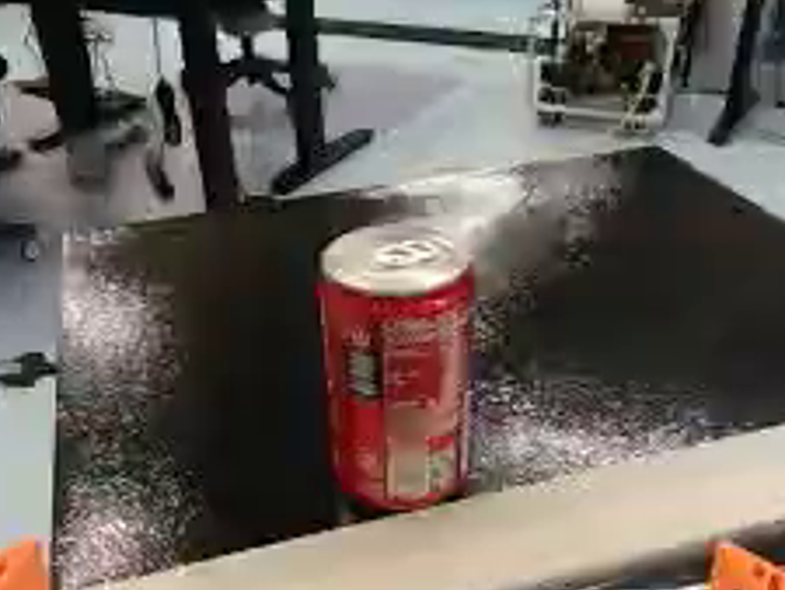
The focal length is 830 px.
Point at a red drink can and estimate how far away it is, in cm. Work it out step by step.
Pixel: (399, 368)
Edges: (394, 221), (394, 511)
Size in pixels = 511 - 221 = 290 px
True size ≈ 11.5 cm
Depth = focal length * true size / size in pixels = 830 * 11.5 / 290 = 32.9 cm
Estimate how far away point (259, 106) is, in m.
3.37
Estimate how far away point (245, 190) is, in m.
2.66
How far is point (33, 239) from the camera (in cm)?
229.0
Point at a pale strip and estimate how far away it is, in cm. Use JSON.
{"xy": [570, 549], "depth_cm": 32.2}
